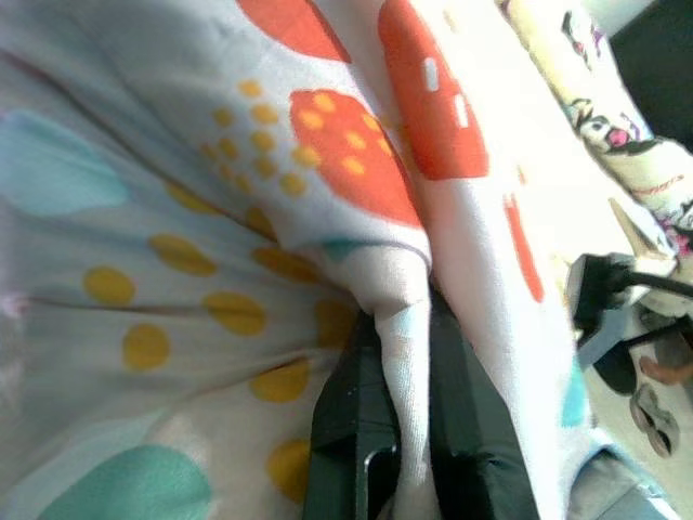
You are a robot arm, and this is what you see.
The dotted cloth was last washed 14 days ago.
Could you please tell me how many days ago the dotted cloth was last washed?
The dotted cloth was last washed 14 days ago.

please estimate depth for point [279, 177]
8.7 centimeters

the depth at point [436, 321]?
8.2 centimeters

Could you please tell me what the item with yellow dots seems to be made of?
Soft fabric

Which of the spot located at [272, 195] or point [468, 426] is the shorter distance from the camera?
point [468, 426]

Distance to point [596, 161] exceeds distance to point [303, 213] by how much?
93.8 centimeters

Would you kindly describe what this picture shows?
A black gripper pinches a fold of pale fabric printed with yellow dots and red and teal shapes, with another patterned cloth and some shoes on the floor to the right.

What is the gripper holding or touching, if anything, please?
A patterned, light-coloured cloth

